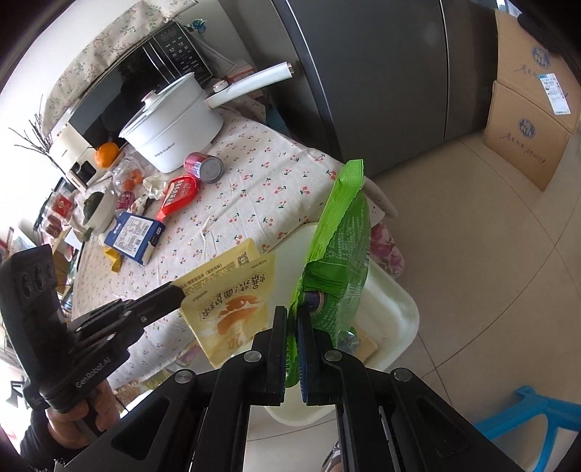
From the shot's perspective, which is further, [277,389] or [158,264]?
[158,264]

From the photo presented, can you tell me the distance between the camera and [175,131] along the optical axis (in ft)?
1.24

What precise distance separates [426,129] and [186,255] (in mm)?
702

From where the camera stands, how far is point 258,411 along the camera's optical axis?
465 millimetres

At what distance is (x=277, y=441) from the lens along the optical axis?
413 millimetres

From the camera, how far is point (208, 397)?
6.3cm

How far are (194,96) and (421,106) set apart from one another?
57.0 cm

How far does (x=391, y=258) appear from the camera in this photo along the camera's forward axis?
0.41 metres

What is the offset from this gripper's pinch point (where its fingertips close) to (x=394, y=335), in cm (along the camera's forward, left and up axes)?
(9.7, -11.7, -5.6)

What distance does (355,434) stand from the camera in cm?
4.2

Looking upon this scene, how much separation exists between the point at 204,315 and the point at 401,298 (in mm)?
212

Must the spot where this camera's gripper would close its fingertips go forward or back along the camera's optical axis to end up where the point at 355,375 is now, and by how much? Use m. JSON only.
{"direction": "back", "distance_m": 0.062}

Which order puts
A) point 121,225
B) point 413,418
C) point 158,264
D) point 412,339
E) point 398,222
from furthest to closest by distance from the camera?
point 398,222, point 121,225, point 158,264, point 412,339, point 413,418

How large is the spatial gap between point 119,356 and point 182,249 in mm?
253

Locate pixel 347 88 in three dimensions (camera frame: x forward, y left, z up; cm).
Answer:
(35.7, -11.4, 34.4)

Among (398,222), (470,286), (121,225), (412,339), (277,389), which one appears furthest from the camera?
(398,222)

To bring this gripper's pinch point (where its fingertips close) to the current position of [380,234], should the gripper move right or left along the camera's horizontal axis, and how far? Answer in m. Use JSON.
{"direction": "right", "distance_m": 0.156}

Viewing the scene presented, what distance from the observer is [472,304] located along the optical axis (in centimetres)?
40.1

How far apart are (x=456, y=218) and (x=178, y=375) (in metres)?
0.68

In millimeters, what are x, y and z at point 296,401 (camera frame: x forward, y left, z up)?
(266, -6, -206)

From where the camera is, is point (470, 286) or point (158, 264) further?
point (470, 286)

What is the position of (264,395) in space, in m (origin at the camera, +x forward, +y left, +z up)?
(0.064, 0.009, -0.047)

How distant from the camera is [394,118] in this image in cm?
44.6

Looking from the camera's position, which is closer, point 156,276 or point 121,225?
point 156,276

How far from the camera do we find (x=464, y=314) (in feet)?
1.31

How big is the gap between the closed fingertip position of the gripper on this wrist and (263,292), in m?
0.08

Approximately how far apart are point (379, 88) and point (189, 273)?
518 millimetres
